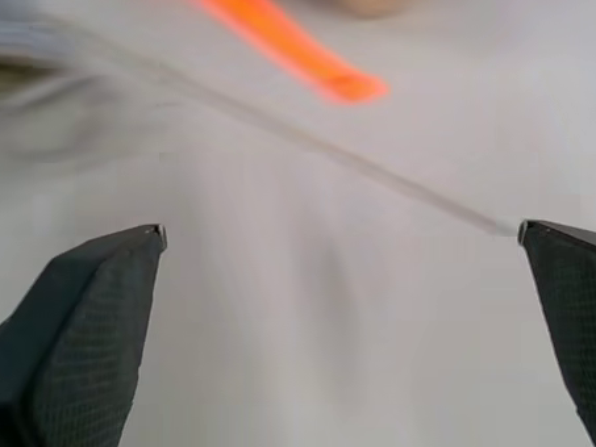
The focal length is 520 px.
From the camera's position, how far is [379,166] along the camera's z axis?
0.25 m

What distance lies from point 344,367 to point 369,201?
80 millimetres

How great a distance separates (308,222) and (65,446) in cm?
16.7

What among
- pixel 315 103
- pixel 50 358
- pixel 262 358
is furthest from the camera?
pixel 315 103

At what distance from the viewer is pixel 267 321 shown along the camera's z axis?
0.19 meters

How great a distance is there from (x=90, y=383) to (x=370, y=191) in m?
0.18

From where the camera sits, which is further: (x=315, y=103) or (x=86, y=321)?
(x=315, y=103)

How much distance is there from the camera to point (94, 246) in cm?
8.3

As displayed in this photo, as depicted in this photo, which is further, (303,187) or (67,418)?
(303,187)

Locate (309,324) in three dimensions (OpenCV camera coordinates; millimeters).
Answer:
(5, 37, 194)

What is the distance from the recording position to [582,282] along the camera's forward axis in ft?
0.26

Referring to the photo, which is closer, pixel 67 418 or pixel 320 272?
pixel 67 418

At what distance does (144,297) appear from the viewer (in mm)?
93

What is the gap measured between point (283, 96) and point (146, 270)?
0.656 feet

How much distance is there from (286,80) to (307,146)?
0.172ft

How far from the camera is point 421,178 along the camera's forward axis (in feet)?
0.80

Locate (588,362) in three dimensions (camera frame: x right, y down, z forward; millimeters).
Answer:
(45, 21, 77)

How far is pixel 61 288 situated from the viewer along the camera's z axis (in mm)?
70

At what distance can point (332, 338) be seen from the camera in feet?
0.62

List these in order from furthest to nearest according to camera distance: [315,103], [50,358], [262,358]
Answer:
[315,103]
[262,358]
[50,358]

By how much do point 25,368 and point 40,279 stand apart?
1.7 cm

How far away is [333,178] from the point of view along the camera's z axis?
0.794ft

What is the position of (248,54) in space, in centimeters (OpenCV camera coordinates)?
(-2.9, -10.0, 30.7)
